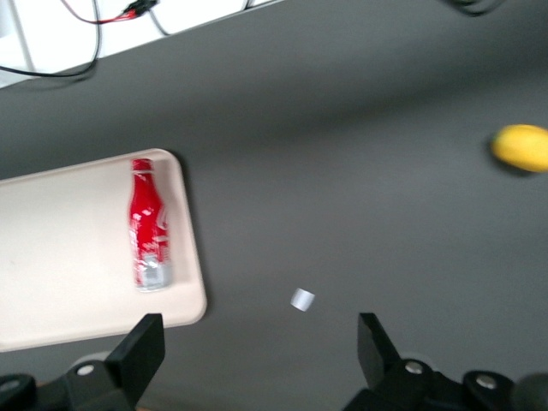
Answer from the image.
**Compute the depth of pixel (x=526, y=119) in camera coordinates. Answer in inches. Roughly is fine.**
18

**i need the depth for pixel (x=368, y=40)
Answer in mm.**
466

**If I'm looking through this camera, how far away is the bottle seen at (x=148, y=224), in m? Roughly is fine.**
0.46

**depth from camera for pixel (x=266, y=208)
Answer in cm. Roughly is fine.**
49

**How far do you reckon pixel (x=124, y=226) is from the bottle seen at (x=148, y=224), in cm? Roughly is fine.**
6

